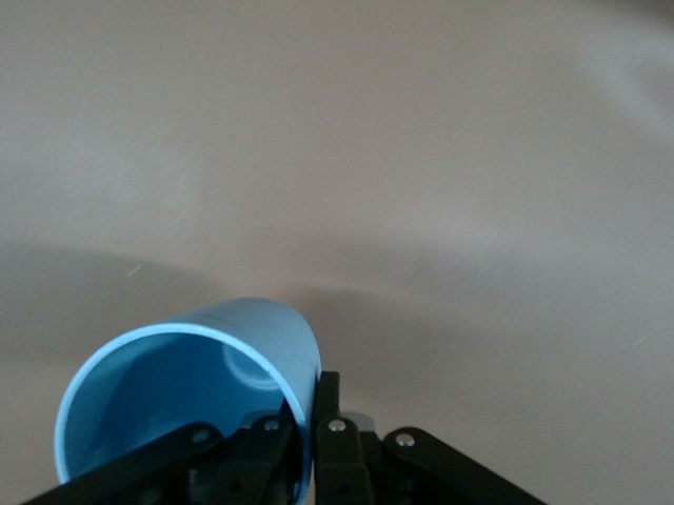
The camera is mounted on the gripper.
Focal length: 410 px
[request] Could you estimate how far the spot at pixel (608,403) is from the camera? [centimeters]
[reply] 36.9 centimeters
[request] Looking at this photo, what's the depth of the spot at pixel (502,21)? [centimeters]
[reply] 32.3 centimeters
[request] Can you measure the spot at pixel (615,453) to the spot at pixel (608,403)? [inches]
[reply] 2.0 inches
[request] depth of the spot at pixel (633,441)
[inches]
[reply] 14.8 inches
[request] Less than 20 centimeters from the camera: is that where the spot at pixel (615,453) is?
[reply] no
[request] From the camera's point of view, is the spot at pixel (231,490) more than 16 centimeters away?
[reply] no
